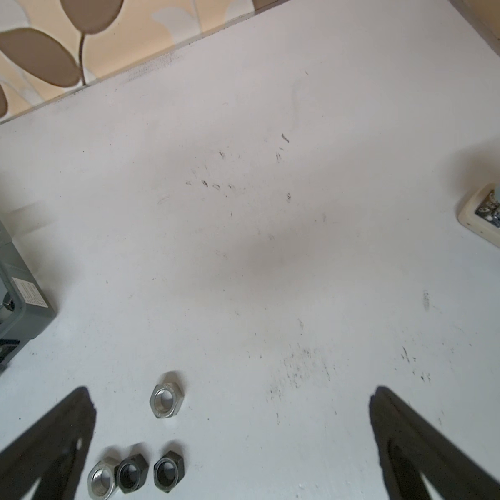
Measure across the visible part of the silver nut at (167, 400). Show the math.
Actual span ≈ 2.8 cm
Endpoints: (149, 402), (182, 399)
Span in pixels = √((182 - 149)² + (402 - 399)²) = 33 px
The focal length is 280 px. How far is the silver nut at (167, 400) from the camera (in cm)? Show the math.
Depth = focal length × actual span / span in pixels = 280 × 2.8 / 33 = 23.8 cm
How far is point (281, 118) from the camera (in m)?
0.314
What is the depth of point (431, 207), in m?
0.247
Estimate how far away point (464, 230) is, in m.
0.235
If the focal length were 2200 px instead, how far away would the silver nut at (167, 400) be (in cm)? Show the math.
Depth = focal length × actual span / span in pixels = 2200 × 2.8 / 33 = 186.7 cm
